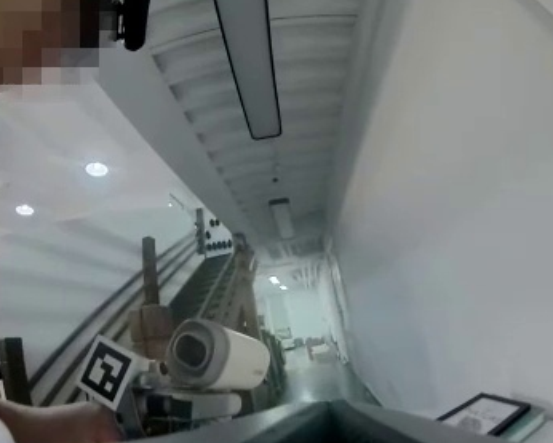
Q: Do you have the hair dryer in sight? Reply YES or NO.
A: YES.
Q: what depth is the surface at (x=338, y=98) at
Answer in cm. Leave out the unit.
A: 180
